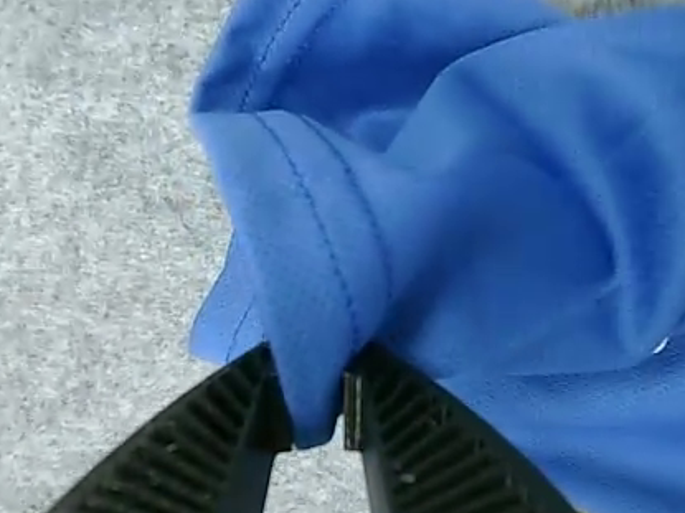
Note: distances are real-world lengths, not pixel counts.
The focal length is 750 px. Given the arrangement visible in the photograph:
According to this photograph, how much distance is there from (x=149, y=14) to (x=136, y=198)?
0.045 m

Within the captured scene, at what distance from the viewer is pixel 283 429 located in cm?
12.0

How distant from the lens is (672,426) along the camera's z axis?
15.9 centimetres

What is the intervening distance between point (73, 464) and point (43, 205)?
0.072m

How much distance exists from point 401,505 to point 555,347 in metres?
0.070

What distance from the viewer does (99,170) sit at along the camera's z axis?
19.0 cm

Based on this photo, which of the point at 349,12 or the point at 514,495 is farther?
the point at 349,12

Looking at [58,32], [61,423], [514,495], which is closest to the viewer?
[514,495]

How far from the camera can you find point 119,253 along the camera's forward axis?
0.635ft

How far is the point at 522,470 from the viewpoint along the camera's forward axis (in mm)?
96

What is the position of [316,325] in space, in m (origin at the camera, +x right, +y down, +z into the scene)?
(-0.004, 0.011, 0.123)

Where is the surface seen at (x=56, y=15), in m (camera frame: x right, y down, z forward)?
(-0.070, -0.059, 0.183)

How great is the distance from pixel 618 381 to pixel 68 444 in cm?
14.4

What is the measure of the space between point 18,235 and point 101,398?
0.159 feet

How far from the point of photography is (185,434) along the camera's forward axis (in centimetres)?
10.3

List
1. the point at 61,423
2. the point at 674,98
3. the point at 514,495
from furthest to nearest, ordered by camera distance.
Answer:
the point at 61,423, the point at 674,98, the point at 514,495

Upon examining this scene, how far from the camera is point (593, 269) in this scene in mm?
149

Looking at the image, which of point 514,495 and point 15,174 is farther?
point 15,174

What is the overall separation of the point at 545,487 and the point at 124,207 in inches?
5.22

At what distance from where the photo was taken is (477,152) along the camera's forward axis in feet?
0.461

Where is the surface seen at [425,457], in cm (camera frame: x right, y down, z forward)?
(1.1, 2.6, 10.0)

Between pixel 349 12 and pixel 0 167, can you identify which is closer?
pixel 349 12

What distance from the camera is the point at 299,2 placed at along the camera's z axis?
0.155 meters
